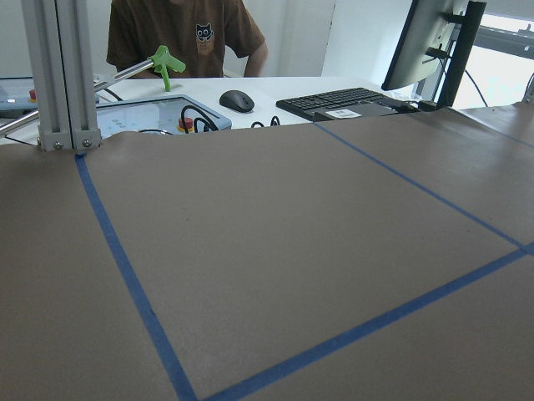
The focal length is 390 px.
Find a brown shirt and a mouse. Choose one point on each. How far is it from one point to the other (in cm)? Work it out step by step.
Brown shirt: pixel (195, 29), depth ≈ 139.9 cm
Mouse: pixel (234, 99), depth ≈ 101.8 cm
Gap in the image plane ≈ 39.4 cm
Depth gap = 139.9 - 101.8 = 38.1 cm
Total distance = √(gap in the image plane² + depth gap²) = √(39.4² + 38.1²) = 54.8 cm
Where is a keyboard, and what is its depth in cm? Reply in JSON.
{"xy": [304, 106], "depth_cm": 106.3}
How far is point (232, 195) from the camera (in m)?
0.445
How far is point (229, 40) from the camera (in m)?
1.526
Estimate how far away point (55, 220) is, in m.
0.361
